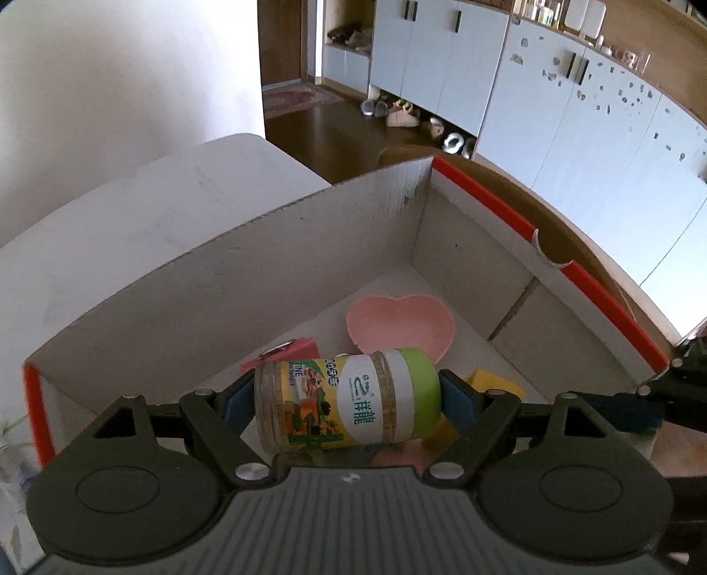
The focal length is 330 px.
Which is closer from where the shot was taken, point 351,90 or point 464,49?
point 464,49

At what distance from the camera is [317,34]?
204.4 centimetres

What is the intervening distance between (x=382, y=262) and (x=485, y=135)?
1.735 metres

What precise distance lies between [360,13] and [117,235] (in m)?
2.747

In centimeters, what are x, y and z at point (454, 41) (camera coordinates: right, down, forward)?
(56.3, -138.6, 134.9)

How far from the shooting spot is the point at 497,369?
0.227 meters

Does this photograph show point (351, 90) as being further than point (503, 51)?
Yes

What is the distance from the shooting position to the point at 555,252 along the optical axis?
0.961 ft

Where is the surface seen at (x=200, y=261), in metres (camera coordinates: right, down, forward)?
(-0.072, -0.017, 0.147)

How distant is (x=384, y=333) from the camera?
0.219m

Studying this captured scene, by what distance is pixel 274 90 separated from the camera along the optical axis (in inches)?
90.38

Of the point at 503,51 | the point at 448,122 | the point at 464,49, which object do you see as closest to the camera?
the point at 503,51

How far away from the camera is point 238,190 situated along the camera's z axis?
13.37 inches

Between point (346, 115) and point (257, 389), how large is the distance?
2.347 m

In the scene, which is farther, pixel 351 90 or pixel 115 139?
pixel 351 90

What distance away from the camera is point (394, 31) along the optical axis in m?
1.587

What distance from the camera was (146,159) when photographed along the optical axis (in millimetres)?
875

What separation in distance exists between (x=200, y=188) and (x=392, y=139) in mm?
1845

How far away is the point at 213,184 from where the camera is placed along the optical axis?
0.344 meters

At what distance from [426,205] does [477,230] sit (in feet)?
0.158

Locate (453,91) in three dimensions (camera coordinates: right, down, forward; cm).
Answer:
(58.1, -116.5, 157.0)

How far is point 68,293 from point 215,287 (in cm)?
22.6

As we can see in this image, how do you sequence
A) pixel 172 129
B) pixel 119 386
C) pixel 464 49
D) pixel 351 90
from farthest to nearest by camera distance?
pixel 351 90 > pixel 464 49 > pixel 172 129 > pixel 119 386
